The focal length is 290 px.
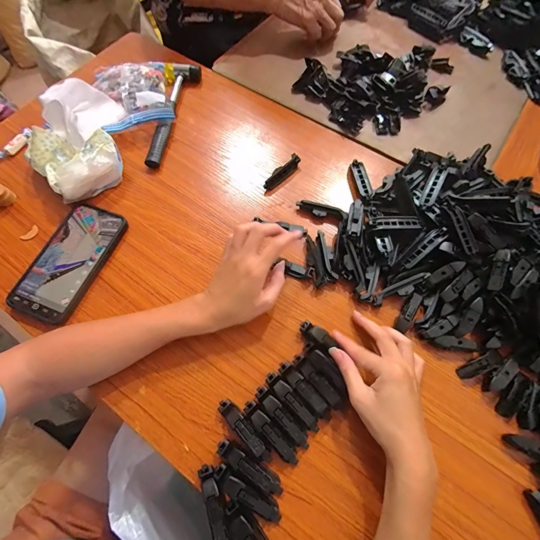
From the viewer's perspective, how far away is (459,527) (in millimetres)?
282

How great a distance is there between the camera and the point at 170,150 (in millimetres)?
475

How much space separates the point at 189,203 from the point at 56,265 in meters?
0.19

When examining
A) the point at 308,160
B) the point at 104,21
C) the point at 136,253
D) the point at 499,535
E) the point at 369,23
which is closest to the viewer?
the point at 499,535

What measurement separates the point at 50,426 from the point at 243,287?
1.946 ft

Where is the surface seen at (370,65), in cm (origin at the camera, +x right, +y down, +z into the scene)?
(17.4, -35.6, 51.1)

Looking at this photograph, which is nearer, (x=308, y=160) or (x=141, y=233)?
(x=141, y=233)

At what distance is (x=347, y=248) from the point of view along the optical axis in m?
0.37

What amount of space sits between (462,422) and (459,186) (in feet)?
0.95

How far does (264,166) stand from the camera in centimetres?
45.7

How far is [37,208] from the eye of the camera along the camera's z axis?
1.428 ft

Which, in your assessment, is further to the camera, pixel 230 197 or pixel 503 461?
pixel 230 197

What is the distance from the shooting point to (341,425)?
321 millimetres

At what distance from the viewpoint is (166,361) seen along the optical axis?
1.140 feet

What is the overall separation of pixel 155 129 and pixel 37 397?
40.1 cm

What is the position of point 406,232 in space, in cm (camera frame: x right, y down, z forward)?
(17.7, -4.8, 38.3)

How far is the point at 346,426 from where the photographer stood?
0.32 metres

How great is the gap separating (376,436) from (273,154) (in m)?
0.40

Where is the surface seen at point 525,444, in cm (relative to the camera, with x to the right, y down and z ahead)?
(26.5, 18.1, 30.6)

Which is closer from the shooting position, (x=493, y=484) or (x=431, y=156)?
(x=493, y=484)

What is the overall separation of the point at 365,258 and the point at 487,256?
0.14 m

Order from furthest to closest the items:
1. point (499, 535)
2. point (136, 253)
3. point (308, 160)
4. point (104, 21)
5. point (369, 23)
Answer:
1. point (104, 21)
2. point (369, 23)
3. point (308, 160)
4. point (136, 253)
5. point (499, 535)

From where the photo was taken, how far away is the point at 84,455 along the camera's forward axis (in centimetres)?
43.3
